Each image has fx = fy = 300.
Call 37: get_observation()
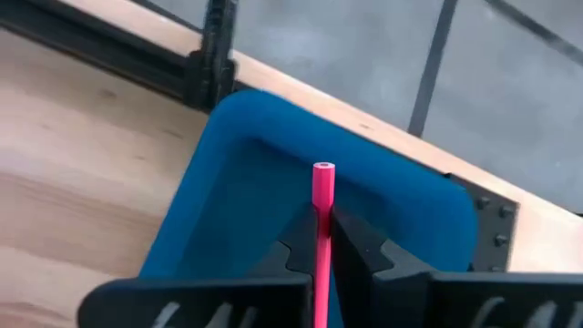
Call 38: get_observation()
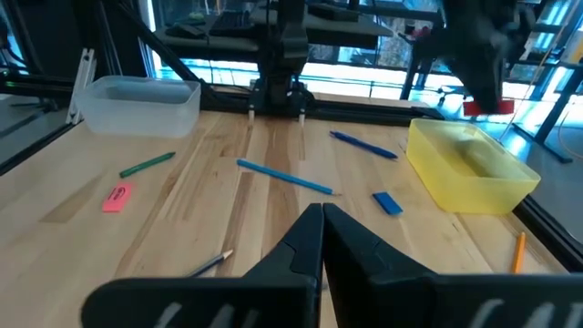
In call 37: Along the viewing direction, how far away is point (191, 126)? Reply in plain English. In camera coordinates, point (191, 126) has a depth of 170 millimeters.
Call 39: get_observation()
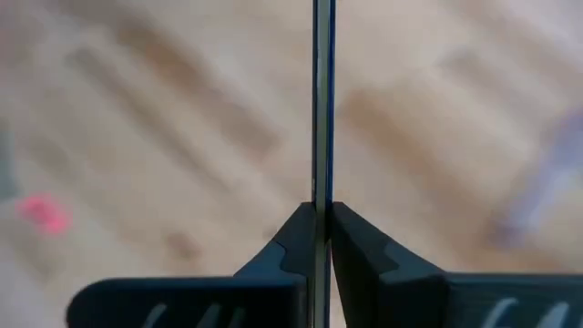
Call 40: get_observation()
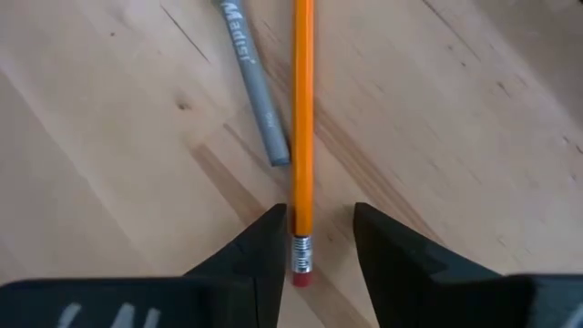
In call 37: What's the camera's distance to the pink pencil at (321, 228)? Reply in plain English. The range from the camera to the pink pencil at (321, 228) is 83 millimeters.
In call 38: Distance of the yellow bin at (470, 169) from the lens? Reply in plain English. The yellow bin at (470, 169) sits 526 millimeters from the camera.
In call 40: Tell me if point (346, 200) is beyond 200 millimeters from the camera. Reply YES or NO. NO
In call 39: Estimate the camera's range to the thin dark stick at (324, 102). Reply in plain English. The camera sees the thin dark stick at (324, 102) at a depth of 97 millimeters.
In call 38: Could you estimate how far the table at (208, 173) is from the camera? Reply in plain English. The estimated depth of the table at (208, 173) from the camera is 450 millimeters.
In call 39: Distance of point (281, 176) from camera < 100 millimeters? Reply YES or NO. NO
